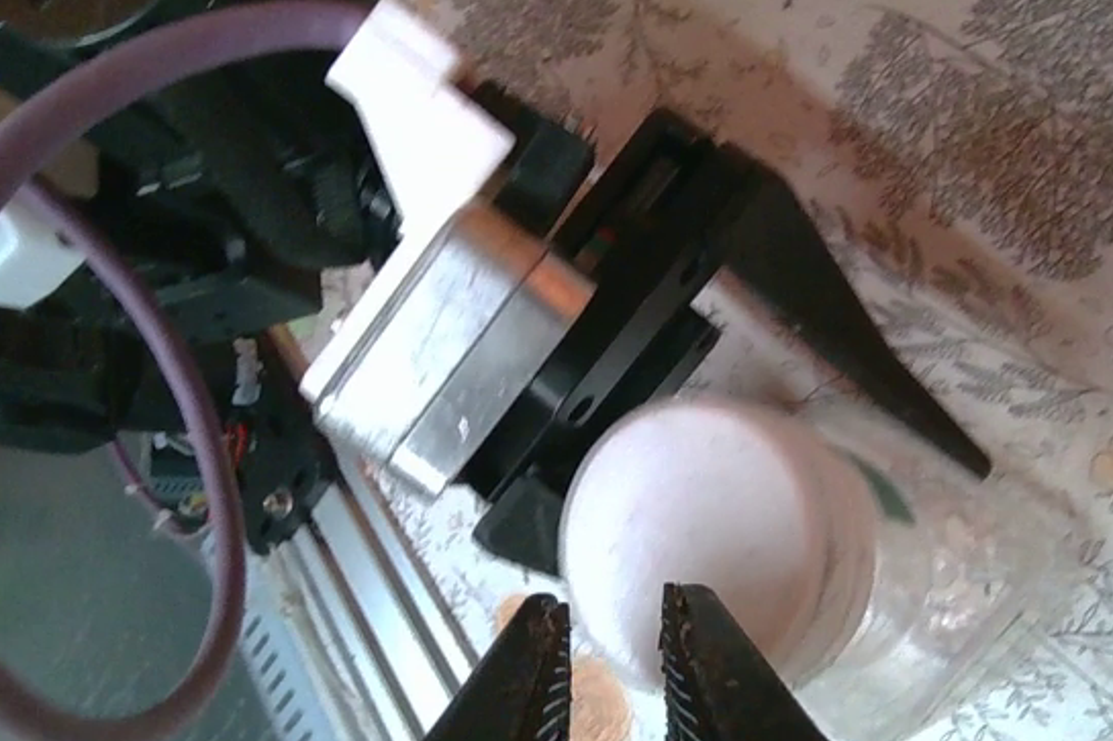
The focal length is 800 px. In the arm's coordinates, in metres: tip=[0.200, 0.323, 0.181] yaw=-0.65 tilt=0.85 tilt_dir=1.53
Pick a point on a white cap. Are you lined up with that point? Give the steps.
White cap: at (701, 541)
Spot straight below the gripper: (641, 623)
Offset right in the picture ≈ 0.009 m
Offset up in the picture ≈ 0.010 m
Picture right, in the arm's axes = (cos(yaw), sin(yaw)) = (cos(-0.65), sin(-0.65)) = (0.796, -0.605)
Picture up, in the arm's axes = (-sin(yaw), cos(yaw)) = (0.605, 0.796)
Move = offset right * picture right + offset up * picture up = 0.009 * (0.796, -0.605) + 0.010 * (0.605, 0.796) = (0.013, 0.003) m
Target = tip + move = (0.200, 0.323) + (0.013, 0.003) = (0.213, 0.326) m
Length of the move = sqrt(0.013^2 + 0.003^2) = 0.013 m
Lined up (within 0.02 m)? 0.013 < 0.02, so yes
